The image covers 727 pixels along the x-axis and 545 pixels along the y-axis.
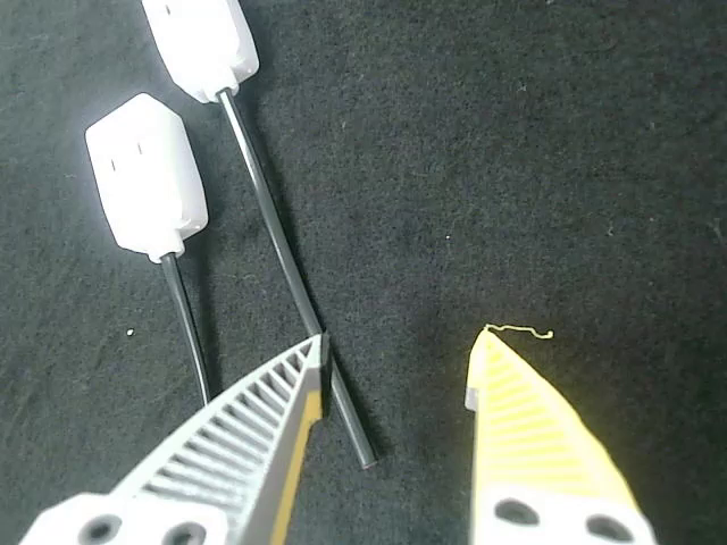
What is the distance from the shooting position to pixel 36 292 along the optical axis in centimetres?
20.2

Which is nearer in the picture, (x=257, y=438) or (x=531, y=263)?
(x=257, y=438)

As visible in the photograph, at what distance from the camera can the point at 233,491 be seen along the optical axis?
0.263 feet

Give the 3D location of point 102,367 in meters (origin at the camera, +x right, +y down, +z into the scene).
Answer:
(-0.088, 0.036, 0.184)

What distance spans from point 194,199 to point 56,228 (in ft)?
0.234

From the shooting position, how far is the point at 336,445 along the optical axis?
5.96 inches

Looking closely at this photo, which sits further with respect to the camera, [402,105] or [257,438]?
[402,105]

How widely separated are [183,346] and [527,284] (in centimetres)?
11.2

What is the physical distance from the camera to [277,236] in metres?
0.170

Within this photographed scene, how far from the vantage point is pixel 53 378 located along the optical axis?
190 millimetres

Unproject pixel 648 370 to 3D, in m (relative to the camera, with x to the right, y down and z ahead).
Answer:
(0.075, 0.026, 0.131)

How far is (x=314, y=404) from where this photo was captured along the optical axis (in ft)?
0.364

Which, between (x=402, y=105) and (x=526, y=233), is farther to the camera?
(x=402, y=105)

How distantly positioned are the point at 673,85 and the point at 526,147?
41mm

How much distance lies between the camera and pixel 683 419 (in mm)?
126

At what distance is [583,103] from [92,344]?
0.181 meters

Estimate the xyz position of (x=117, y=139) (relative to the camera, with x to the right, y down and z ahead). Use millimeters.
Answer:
(-79, -43, 177)

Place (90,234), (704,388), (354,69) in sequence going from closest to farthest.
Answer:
(704,388), (354,69), (90,234)

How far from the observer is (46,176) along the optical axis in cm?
21.4

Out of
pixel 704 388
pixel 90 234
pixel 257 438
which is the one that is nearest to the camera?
pixel 257 438

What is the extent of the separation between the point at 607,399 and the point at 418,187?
0.078 m

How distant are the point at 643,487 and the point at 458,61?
130 mm

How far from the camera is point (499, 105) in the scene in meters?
0.158
